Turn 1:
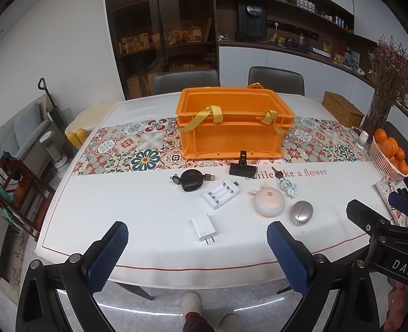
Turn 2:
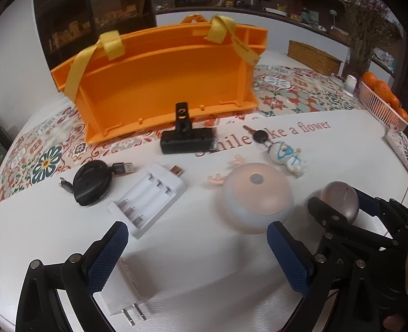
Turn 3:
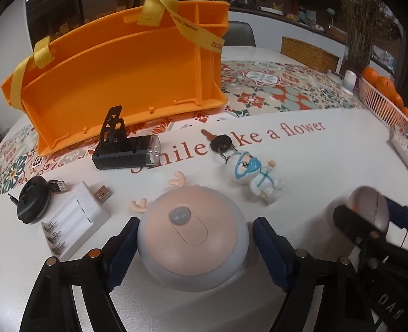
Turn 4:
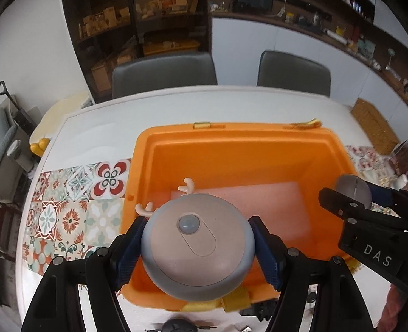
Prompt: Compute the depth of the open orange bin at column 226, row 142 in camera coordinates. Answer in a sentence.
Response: It's roughly 0.209m from the lens.

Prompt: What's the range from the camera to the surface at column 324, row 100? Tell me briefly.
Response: 0.561m, roughly.

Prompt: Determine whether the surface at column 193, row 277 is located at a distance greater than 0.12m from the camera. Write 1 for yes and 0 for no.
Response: 0

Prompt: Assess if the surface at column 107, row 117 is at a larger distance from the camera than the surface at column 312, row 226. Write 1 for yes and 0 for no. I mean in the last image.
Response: 1

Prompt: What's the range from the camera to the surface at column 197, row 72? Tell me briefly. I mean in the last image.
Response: Somewhere near 0.522m.

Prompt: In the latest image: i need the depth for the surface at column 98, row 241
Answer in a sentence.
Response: It's about 0.247m away.

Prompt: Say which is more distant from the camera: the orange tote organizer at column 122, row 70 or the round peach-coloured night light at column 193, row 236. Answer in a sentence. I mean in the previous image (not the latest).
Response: The orange tote organizer, it's more distant.

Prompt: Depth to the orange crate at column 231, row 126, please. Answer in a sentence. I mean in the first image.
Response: Its depth is about 0.396m.

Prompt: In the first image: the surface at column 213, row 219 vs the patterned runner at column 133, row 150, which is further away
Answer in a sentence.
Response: The farther one is the patterned runner at column 133, row 150.

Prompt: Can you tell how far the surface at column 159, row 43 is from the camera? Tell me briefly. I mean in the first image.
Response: Roughly 1.100m from the viewpoint.

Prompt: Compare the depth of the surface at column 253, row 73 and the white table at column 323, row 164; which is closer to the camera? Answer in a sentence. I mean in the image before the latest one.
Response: The closer one is the white table at column 323, row 164.

